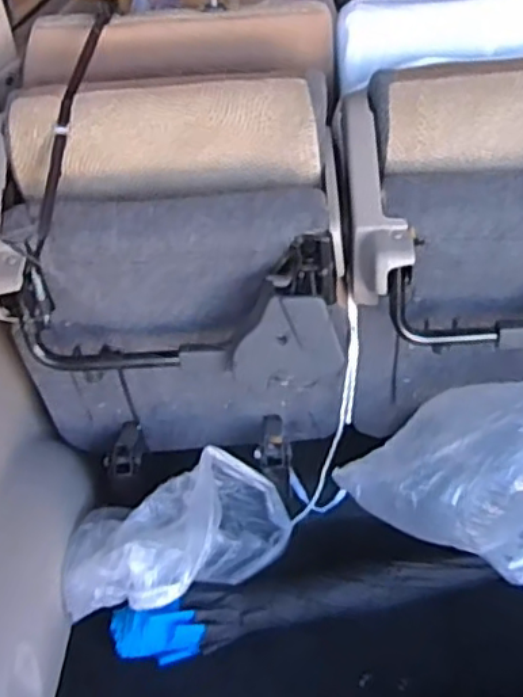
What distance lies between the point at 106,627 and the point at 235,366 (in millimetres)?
453

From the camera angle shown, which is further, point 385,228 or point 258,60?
point 258,60

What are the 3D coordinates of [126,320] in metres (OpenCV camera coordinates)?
(-0.187, -0.039, 1.097)

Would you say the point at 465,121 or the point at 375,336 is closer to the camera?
the point at 465,121

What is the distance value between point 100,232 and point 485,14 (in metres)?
0.646

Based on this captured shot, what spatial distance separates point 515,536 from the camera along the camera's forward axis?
1.168 m

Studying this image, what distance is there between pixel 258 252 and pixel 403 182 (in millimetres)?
204

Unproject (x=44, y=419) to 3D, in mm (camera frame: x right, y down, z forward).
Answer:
(-375, 123, 1368)

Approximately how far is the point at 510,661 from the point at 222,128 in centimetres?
84.9

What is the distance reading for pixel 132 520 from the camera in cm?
122.1

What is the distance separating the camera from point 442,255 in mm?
1015

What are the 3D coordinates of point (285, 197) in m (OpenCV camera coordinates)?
(0.031, -0.192, 0.990)

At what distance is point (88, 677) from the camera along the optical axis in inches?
44.39

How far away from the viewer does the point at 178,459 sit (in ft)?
4.207

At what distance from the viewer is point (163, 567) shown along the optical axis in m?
1.110

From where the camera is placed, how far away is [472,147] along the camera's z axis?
102.0 centimetres

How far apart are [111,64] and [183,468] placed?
0.641m

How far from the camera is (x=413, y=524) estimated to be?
114.5 centimetres

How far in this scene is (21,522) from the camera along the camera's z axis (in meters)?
1.180

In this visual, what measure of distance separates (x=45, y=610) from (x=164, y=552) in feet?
0.612

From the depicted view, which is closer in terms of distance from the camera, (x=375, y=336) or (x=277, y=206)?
(x=277, y=206)
